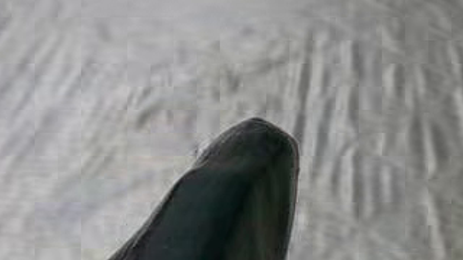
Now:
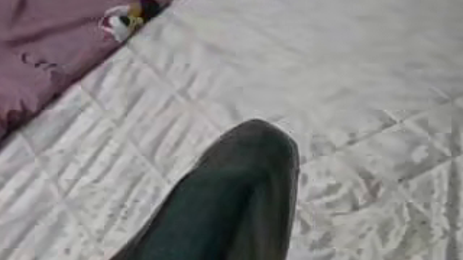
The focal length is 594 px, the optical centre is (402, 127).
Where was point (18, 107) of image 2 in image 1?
out of view
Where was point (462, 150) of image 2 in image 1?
[317, 49]
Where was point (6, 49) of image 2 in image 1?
out of view
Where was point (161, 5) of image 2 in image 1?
out of view
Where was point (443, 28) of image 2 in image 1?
out of view
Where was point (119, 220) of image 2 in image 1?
out of view
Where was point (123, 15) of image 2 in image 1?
out of view
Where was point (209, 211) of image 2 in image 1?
on the gripper
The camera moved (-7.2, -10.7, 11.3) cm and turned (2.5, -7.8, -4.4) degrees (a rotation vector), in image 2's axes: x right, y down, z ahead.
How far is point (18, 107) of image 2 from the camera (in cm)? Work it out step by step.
Same point in image 1: out of view, so can't triangulate
Estimated depth ≈ 74.9 cm
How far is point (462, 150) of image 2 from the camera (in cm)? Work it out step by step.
Same point in image 1: (317, 49)
Lens distortion: small
With the camera's turn undone = (317, 49) rotated by (-2.5, 7.8, 4.4) degrees = (404, 73)
Parallax in y = 73 - 150 = -77 px
Pixels from centre = 73 - 127 = -54 px
Depth = (focal length * move down - pixels from centre * move ahead) / parallax = (594 * (-10.7) - (-54) * 11.3) / (-77) = (-6355.8 - (-610.2)) / (-77) = -5745.6 / (-77) = 74.6 cm
